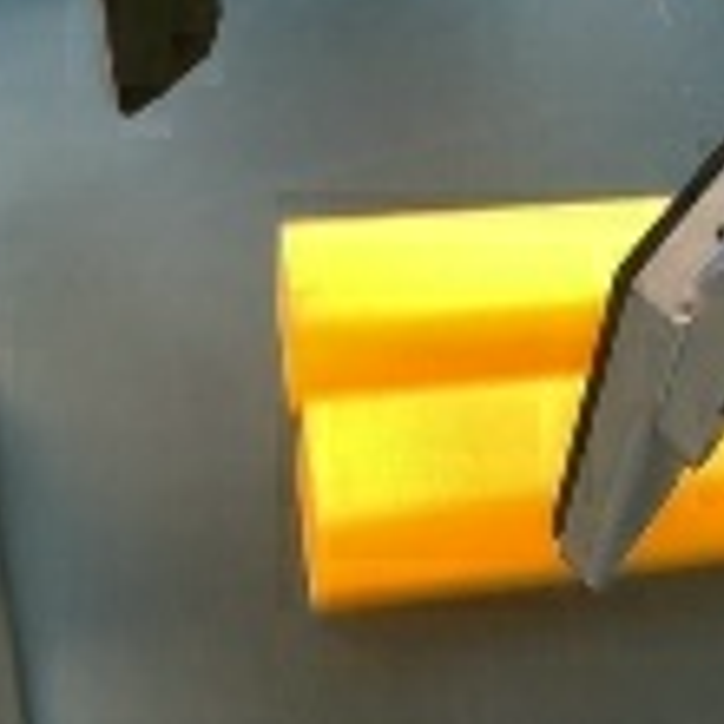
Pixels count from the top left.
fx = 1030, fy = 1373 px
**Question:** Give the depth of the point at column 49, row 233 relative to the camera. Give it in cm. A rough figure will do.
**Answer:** Around 22cm.

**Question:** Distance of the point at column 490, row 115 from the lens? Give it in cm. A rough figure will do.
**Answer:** The point at column 490, row 115 sits about 25cm away.

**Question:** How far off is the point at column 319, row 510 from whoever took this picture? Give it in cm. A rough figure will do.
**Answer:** The point at column 319, row 510 sits about 16cm away.

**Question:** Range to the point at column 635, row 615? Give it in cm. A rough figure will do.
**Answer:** It's roughly 18cm from the lens.

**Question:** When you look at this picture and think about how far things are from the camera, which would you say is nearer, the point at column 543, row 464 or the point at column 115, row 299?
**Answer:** Should be the point at column 543, row 464.

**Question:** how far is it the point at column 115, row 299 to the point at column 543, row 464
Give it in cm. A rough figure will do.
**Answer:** Roughly 9cm.

